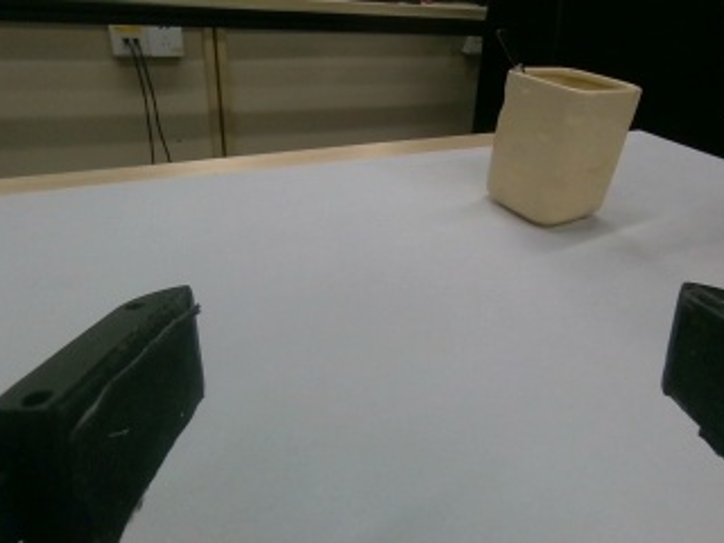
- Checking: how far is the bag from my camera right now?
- This photo doesn't show any bag.
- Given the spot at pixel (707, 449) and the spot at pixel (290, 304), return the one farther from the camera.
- the spot at pixel (290, 304)
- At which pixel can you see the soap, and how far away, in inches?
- No soap in view, so I can't say.
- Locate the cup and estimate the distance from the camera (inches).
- (562, 143), 13.8 inches
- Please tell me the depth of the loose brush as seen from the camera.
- I can't find the loose brush in this picture.
